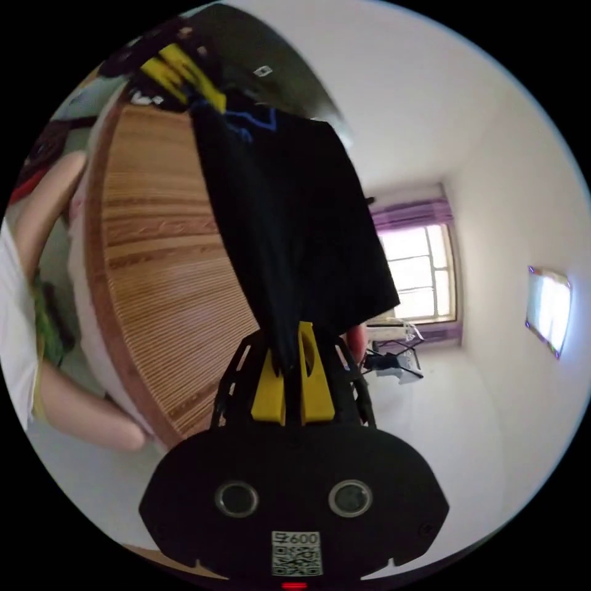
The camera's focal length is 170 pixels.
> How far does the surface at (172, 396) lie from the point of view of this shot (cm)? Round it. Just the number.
45
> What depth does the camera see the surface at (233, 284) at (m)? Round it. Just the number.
0.77
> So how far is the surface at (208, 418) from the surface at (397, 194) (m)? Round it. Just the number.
5.51
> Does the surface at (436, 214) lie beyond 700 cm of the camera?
nope
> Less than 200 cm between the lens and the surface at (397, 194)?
nope
